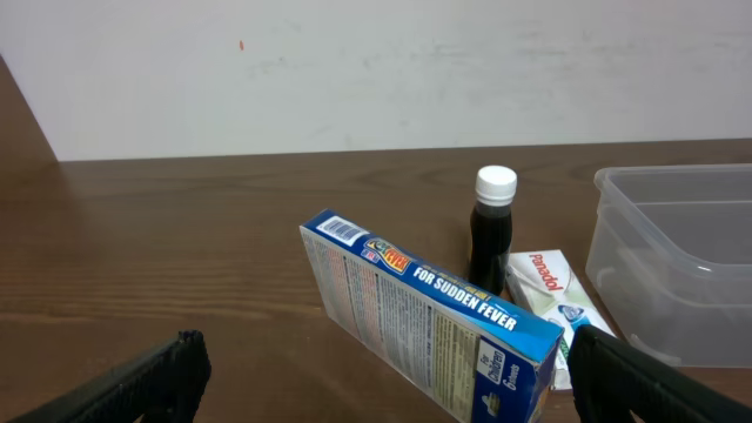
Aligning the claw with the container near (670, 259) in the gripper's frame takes 17.3 cm right and 5.1 cm down.
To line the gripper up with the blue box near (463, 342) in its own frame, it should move 4.4 cm right and 7.5 cm down.
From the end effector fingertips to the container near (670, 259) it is 21.6 cm.
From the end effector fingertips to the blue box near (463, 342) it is 11.6 cm.
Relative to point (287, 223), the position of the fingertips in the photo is lower.
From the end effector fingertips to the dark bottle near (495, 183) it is 21.2 cm.
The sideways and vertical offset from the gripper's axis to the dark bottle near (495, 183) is 8.6 cm right and 3.3 cm down.
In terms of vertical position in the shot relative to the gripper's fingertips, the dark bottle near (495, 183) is further up.
